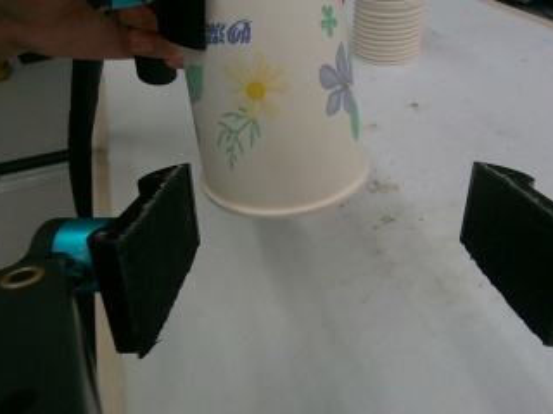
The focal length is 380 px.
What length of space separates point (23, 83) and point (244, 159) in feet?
7.268

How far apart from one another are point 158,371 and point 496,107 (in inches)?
12.69

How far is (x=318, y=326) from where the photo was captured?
0.185m

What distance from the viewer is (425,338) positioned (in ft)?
0.573

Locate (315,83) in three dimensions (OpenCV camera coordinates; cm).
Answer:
(1.2, -3.8, 11.6)

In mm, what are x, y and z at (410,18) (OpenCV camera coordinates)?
(131, -185, 357)

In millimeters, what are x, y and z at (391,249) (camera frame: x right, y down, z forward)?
(67, 25, 215)

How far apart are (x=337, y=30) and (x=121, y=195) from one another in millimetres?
208

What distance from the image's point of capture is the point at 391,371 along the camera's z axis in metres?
0.166

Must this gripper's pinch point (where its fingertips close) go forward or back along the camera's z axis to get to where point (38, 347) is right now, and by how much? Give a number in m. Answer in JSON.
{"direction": "back", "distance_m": 0.058}

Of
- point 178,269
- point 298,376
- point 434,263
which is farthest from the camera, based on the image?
point 434,263

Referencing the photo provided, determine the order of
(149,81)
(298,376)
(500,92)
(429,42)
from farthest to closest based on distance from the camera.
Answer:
(429,42) > (500,92) > (149,81) > (298,376)

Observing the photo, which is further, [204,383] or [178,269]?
[204,383]

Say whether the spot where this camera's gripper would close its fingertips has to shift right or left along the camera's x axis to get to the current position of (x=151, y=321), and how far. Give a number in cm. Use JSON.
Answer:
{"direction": "left", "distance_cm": 4.3}

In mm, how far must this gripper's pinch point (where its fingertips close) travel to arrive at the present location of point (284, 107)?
40

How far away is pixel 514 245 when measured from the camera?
0.084 m

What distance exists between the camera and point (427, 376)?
0.533 ft

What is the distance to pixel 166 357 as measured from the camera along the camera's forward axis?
0.183m

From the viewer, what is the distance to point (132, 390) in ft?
0.569

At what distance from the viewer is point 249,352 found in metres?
0.180

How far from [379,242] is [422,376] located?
79mm

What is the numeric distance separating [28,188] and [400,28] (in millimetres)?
1345

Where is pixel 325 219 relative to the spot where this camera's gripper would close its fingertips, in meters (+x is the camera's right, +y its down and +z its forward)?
(0.015, 0.002, 0.124)

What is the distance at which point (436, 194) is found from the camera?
0.798 feet

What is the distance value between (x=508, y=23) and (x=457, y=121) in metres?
0.251

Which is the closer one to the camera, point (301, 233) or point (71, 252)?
point (71, 252)

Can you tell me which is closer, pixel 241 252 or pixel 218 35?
pixel 218 35
